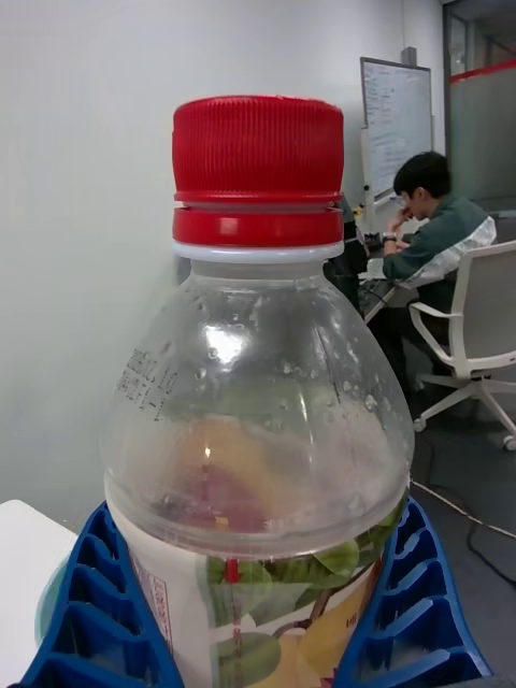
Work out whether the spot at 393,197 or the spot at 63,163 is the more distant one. spot at 393,197
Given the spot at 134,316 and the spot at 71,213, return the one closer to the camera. spot at 71,213
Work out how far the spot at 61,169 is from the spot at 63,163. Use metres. 0.02
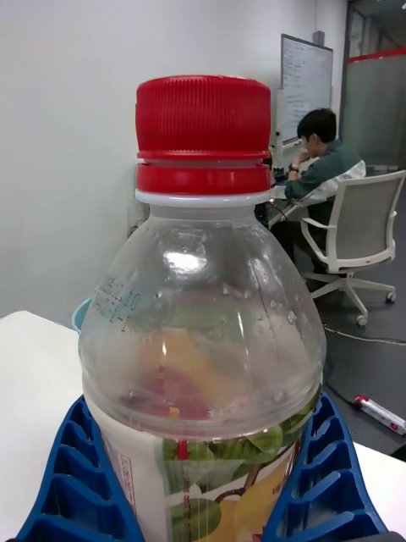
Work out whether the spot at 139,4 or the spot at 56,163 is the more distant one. spot at 139,4
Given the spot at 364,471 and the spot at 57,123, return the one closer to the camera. spot at 364,471
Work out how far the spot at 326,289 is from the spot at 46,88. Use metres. 2.01
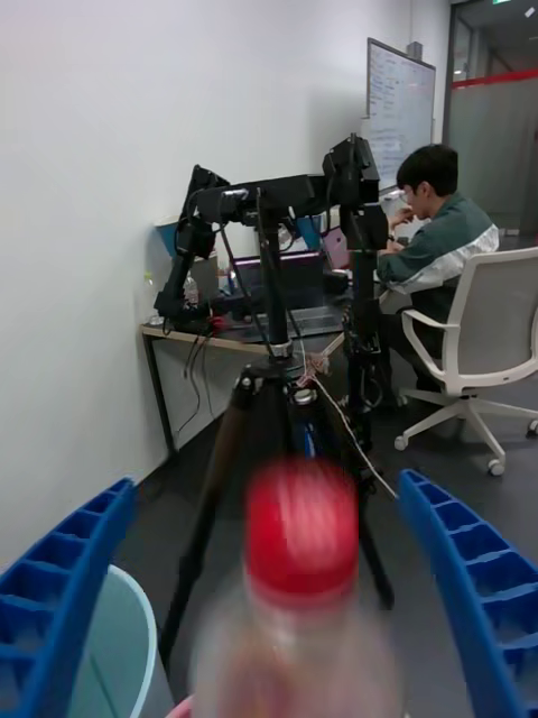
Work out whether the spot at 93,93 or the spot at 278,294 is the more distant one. spot at 93,93
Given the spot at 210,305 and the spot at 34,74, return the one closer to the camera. spot at 210,305
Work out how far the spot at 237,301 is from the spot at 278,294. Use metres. 0.36
